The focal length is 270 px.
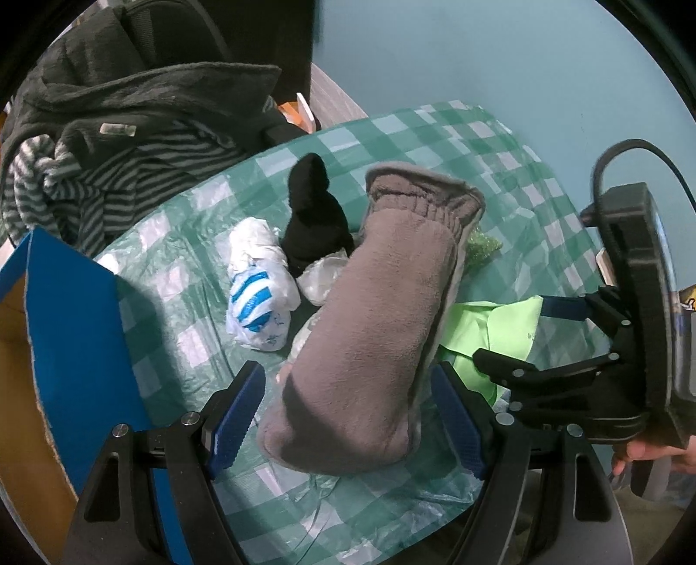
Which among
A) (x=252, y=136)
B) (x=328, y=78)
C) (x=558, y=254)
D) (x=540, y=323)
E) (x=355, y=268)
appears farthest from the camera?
(x=328, y=78)

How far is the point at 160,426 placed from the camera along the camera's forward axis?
0.154 metres

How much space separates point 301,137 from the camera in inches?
9.86

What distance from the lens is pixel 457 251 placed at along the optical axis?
0.155 m

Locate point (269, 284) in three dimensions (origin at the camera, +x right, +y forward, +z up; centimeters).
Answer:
(-4.6, 15.2, -0.1)

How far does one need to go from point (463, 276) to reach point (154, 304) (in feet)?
0.885

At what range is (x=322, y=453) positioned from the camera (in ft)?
0.434

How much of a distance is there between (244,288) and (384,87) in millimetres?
650

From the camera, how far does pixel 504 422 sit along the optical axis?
6.6 cm

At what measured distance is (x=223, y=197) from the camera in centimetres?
21.8

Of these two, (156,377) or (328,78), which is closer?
(156,377)

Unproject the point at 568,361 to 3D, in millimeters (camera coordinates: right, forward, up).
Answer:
(241, 209, -83)

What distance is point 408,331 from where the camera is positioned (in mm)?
130

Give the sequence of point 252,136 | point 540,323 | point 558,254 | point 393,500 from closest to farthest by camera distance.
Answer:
point 393,500
point 540,323
point 558,254
point 252,136

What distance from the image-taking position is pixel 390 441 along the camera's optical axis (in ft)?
0.492

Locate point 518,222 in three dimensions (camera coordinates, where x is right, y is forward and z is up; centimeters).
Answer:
(19.1, 25.1, 6.9)

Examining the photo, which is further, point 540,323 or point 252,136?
point 252,136

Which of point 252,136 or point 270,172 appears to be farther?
point 252,136

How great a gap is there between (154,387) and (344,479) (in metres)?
0.167

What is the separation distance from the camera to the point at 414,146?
10.43 inches

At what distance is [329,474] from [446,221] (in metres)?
0.175

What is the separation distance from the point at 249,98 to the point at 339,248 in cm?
30.2

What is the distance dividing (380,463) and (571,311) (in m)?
0.189
